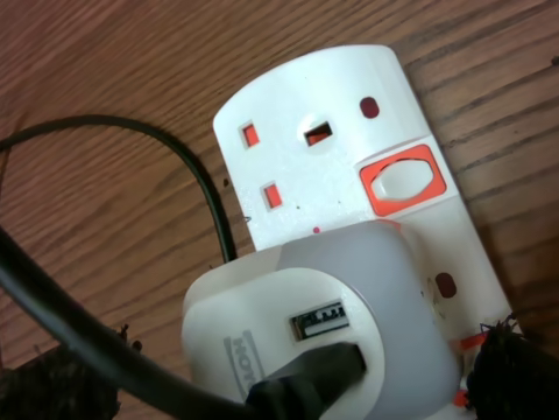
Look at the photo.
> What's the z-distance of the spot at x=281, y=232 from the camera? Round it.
5 inches
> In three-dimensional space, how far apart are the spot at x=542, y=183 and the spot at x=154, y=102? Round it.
6 inches
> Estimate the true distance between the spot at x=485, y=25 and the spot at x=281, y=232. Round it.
4 inches
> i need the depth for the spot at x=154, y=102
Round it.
7 inches
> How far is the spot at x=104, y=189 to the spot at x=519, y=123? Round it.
7 inches
